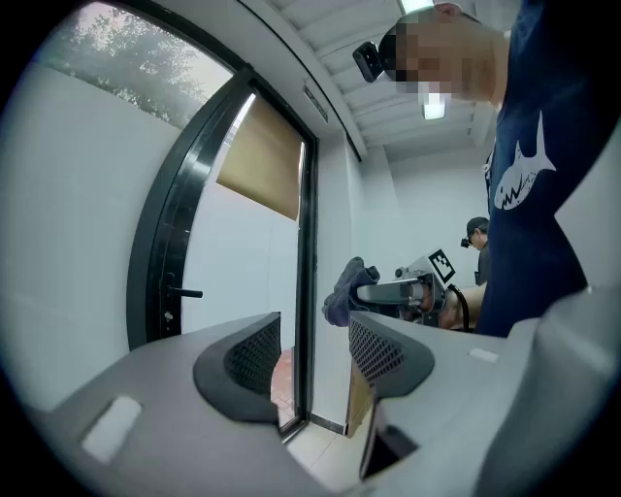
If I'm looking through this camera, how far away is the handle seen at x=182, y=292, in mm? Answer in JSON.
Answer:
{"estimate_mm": 382}
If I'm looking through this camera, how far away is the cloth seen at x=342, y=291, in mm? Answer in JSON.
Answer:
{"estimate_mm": 200}
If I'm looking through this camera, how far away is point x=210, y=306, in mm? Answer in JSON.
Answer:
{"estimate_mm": 493}
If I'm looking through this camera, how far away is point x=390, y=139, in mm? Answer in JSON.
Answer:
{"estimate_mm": 1505}
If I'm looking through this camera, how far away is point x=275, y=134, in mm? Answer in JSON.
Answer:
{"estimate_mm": 894}
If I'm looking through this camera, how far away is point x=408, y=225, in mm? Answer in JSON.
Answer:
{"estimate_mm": 1466}
